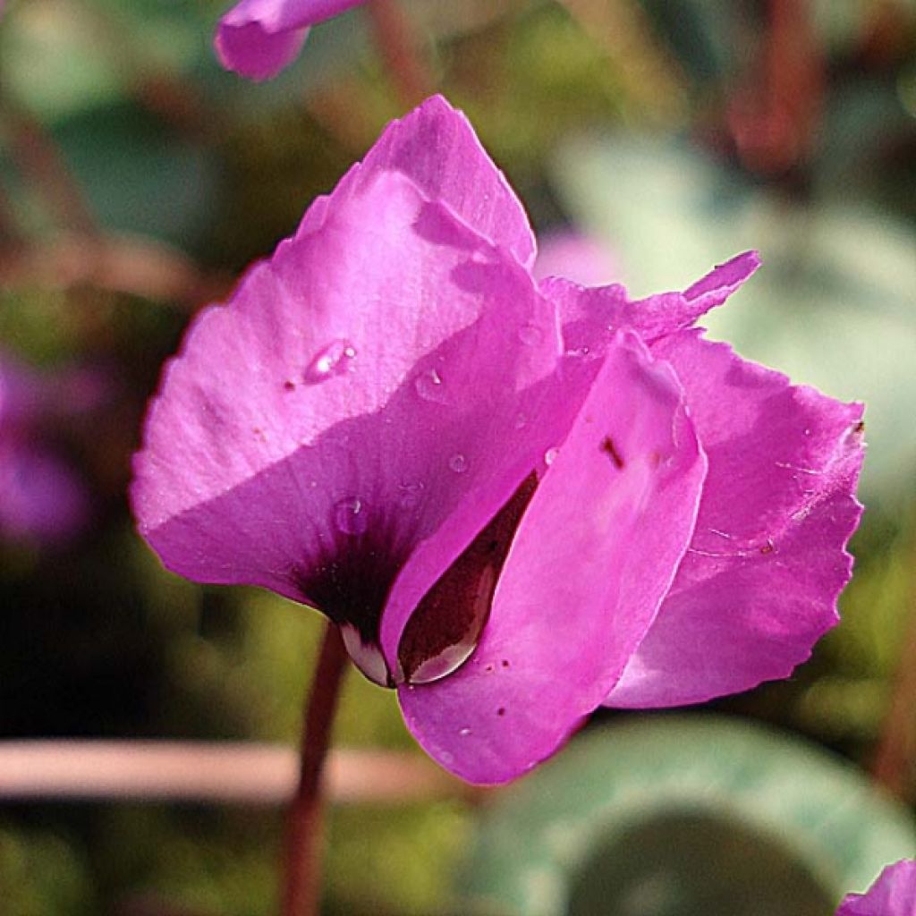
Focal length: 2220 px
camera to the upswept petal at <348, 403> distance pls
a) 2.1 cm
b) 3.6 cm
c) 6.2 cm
c) 6.2 cm
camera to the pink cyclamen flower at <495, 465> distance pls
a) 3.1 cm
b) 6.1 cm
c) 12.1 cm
b) 6.1 cm
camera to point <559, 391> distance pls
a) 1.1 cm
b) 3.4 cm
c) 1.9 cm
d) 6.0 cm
d) 6.0 cm
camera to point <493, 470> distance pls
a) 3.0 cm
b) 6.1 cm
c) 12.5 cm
b) 6.1 cm
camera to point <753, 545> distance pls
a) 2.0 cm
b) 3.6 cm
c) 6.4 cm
c) 6.4 cm
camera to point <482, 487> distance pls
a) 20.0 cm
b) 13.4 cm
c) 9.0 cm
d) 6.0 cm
d) 6.0 cm
